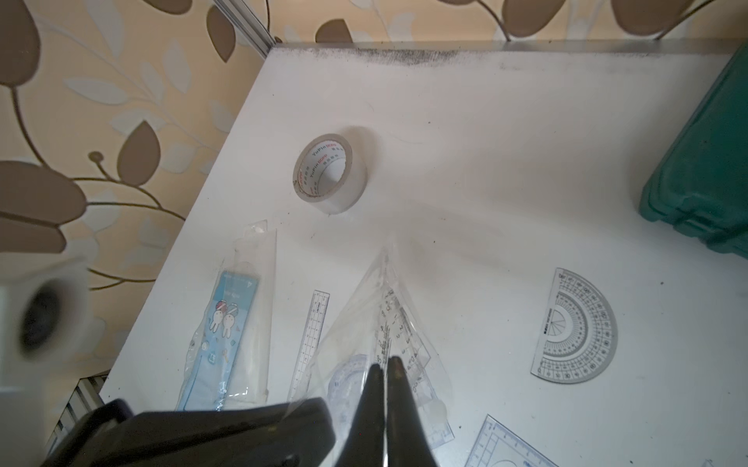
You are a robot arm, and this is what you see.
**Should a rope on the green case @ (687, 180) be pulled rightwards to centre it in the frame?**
No

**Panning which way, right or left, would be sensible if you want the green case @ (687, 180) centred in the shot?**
Right

